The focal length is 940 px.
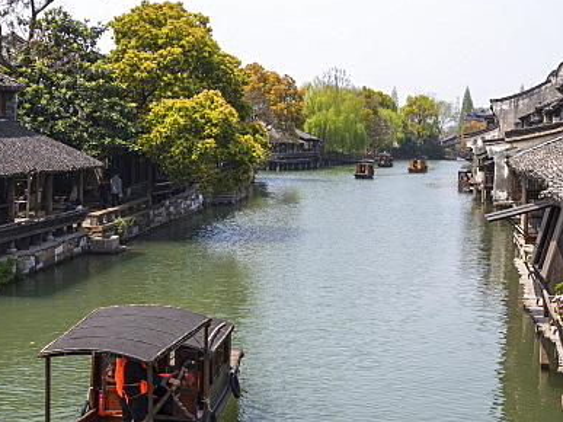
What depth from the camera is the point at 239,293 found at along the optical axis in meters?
26.3

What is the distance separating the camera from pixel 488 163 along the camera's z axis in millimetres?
52031

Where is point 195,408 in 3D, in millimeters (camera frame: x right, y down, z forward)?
(-1251, 2921, 14268)

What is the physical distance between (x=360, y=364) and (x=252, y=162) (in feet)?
75.9

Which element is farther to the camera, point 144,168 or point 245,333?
point 144,168

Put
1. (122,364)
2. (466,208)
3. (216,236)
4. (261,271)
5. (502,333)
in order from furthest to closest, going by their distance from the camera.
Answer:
(466,208) > (216,236) > (261,271) > (502,333) > (122,364)

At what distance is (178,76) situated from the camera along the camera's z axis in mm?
41540

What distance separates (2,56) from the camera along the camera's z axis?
139 feet

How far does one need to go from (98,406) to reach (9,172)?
45.9ft

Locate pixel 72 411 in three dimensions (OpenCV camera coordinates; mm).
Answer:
(-3436, 3297, 16068)

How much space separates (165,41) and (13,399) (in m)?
27.3

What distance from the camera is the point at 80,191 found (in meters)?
37.5

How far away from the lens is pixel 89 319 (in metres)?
14.1

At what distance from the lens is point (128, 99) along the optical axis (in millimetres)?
41303

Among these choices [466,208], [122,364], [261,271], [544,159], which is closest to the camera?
[122,364]

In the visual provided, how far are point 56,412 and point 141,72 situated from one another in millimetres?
26444

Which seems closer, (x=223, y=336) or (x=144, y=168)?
(x=223, y=336)

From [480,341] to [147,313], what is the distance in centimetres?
916

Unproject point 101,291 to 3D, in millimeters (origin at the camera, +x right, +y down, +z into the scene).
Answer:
(-4901, 2190, 26376)

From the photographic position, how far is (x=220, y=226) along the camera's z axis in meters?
41.9

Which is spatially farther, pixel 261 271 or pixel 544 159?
pixel 261 271

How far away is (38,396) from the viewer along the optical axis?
55.6ft

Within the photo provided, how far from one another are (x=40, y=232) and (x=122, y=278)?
3423mm
